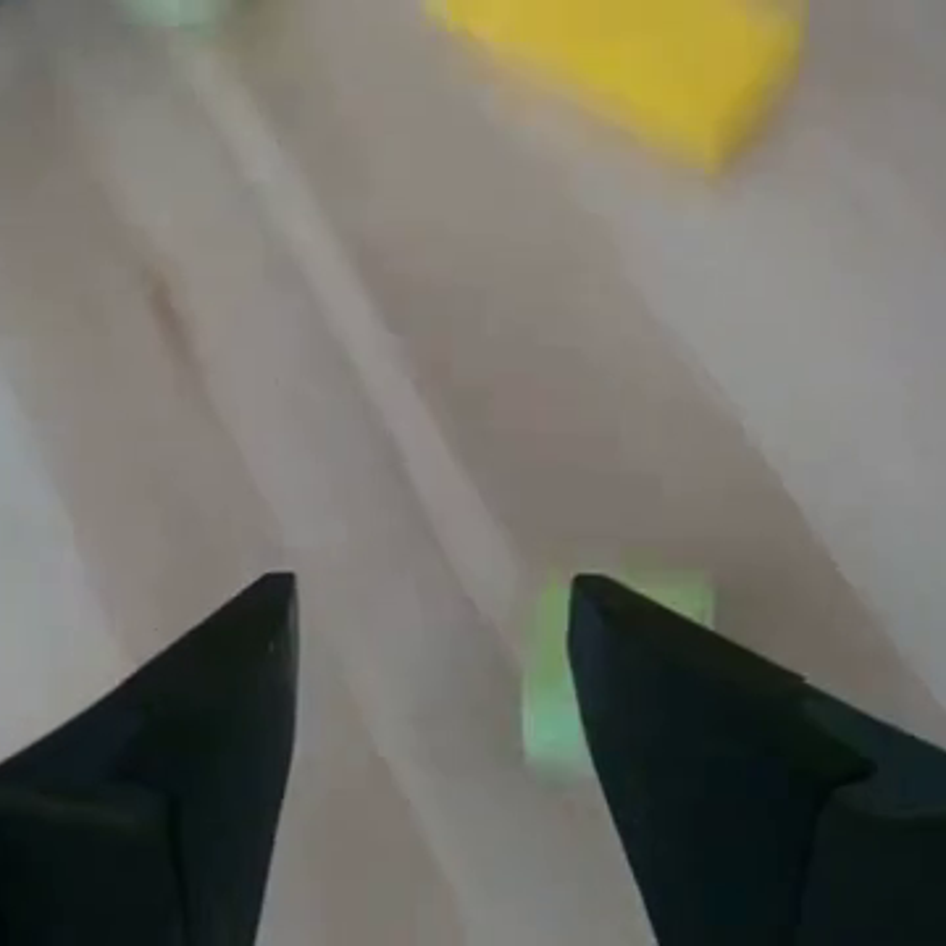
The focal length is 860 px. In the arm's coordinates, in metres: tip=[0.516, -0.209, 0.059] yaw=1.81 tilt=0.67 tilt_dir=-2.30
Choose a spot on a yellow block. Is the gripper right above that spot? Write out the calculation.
Yellow block: at (679, 64)
Going straight down, the gripper lands at: (548, 619)
Offset right in the picture ≈ 0.031 m
Offset up in the picture ≈ 0.099 m
Picture right, in the arm's axes = (cos(yaw), sin(yaw)) = (cos(1.81), sin(1.81)) = (-0.237, 0.972)
Picture up, in the arm's axes = (-sin(yaw), cos(yaw)) = (-0.972, -0.237)
Move = offset right · picture right + offset up · picture up = 0.031 · (-0.237, 0.972) + 0.099 · (-0.972, -0.237) = (-0.104, 0.007) m
Target = tip + move = (0.516, -0.209) + (-0.104, 0.007) = (0.412, -0.202) m
Distance to move = √((-0.104)² + 0.007²) = 0.104 m
Lined up (within 0.02 m)? 0.104 ≥ 0.02, so no
